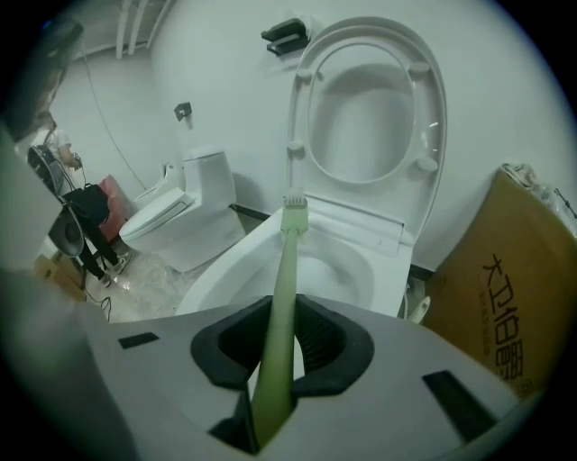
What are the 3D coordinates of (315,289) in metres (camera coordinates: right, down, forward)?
(0.090, 0.202, 0.416)

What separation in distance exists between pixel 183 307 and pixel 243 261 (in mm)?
160

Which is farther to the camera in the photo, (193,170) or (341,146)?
(193,170)

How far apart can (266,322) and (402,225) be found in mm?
335

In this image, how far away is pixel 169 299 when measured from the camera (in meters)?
0.646

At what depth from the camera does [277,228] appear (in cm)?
36.5

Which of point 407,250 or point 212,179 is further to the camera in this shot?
point 212,179

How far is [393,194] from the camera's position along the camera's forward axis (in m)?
0.246

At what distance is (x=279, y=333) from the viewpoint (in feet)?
0.269

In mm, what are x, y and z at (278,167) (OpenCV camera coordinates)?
(-57, -337, 732)

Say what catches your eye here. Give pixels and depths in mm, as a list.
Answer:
- bowl (315,265): 414 mm
- pale green toilet brush (281,305): 96 mm

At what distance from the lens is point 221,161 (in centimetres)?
64.9

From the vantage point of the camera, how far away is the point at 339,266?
349 mm

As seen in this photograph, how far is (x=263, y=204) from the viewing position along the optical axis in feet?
3.011

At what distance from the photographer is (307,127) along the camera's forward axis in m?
0.305

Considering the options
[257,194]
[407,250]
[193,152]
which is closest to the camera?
[407,250]

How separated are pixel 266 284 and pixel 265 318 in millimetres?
317

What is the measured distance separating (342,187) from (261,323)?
320 millimetres
